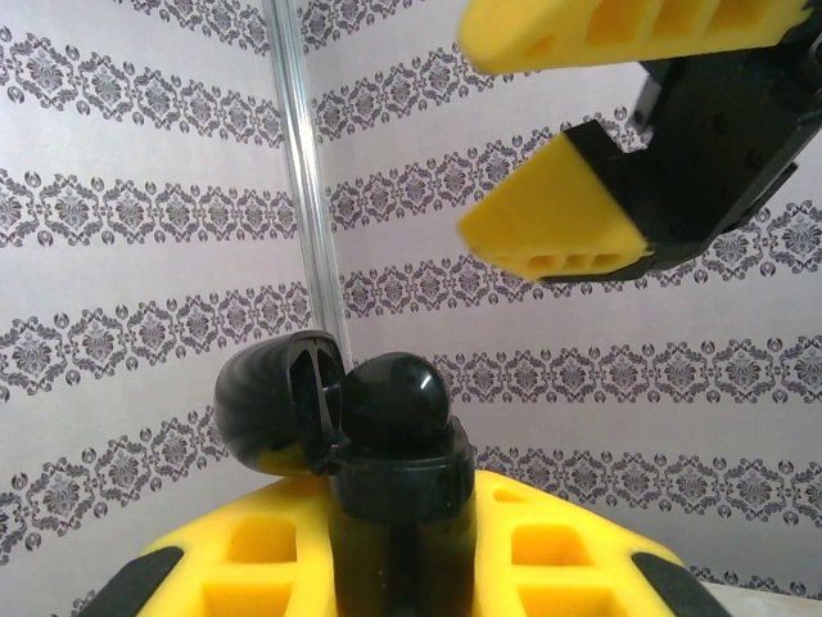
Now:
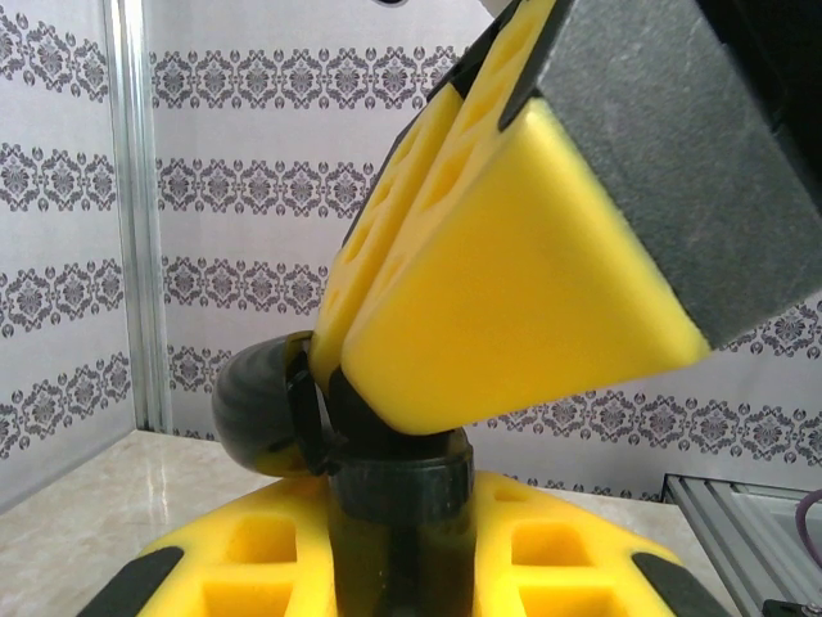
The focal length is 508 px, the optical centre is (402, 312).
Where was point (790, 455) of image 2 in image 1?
out of view
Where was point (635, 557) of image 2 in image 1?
on the gripper
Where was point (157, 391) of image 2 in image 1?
hidden
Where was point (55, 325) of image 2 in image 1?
hidden
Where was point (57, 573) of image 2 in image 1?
out of view
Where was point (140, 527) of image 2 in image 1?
hidden
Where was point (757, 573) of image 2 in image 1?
out of view
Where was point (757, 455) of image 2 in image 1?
out of view
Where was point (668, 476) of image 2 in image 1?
out of view
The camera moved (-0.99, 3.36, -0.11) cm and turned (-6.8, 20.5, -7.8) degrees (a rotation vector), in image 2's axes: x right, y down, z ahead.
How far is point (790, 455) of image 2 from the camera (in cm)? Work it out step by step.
Match in image 1: out of view, so can't triangulate
Depth by eye ≈ 60.5 cm
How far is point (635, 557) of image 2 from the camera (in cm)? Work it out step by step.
Match in image 1: it moves with the camera, so can't triangulate
Depth by eye ≈ 6.1 cm
